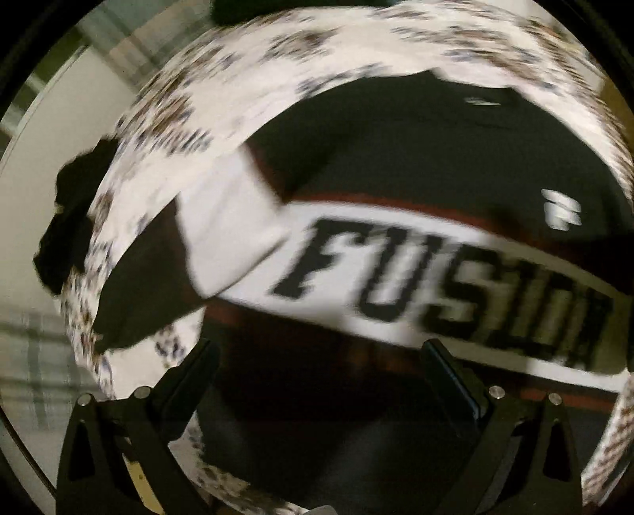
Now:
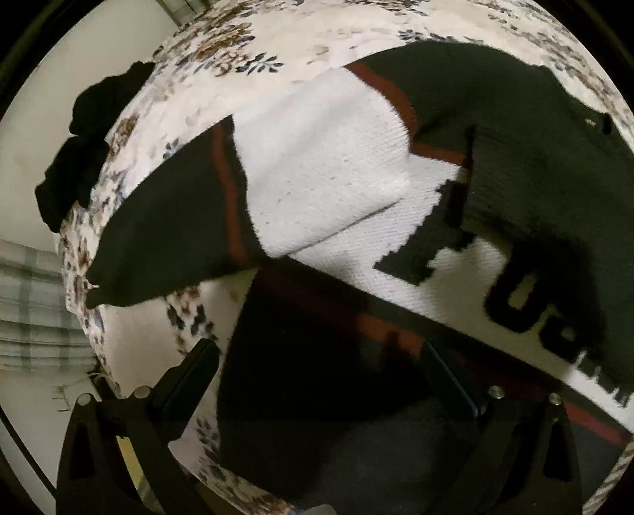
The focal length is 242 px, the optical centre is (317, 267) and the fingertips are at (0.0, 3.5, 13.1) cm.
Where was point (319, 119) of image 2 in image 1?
[222, 197]
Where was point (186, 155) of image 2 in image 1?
[151, 231]
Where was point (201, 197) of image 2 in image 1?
[163, 263]
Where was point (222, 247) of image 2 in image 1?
[179, 295]
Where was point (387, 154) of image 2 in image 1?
[263, 213]
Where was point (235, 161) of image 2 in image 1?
[181, 233]
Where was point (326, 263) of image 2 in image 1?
[242, 296]
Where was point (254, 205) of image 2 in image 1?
[193, 264]
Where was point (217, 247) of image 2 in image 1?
[177, 295]
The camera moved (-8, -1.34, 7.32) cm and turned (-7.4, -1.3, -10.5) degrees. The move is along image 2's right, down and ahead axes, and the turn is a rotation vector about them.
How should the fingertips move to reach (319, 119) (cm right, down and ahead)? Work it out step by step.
In image 1: (222, 197)
Lens distortion: too large to triangulate
Depth by eye ≈ 15.7 cm
Right of the camera ≈ 0.1 cm
Down from the camera ≈ -11.0 cm
From the fingertips = (right, down, depth) - fingertips = (0.1, -11.0, 15.7) - (0.0, 3.5, 13.1) = (0.1, -14.5, 2.6) cm
Between the fingers? no
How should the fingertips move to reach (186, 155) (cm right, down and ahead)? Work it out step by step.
In image 1: (151, 231)
Lens distortion: too large to triangulate
Depth by eye ≈ 21.3 cm
Right of the camera ≈ -14.1 cm
Down from the camera ≈ -12.0 cm
From the fingertips = (right, down, depth) - fingertips = (-14.1, -12.0, 21.3) - (0.0, 3.5, 13.1) = (-14.1, -15.5, 8.2) cm
Between the fingers? no
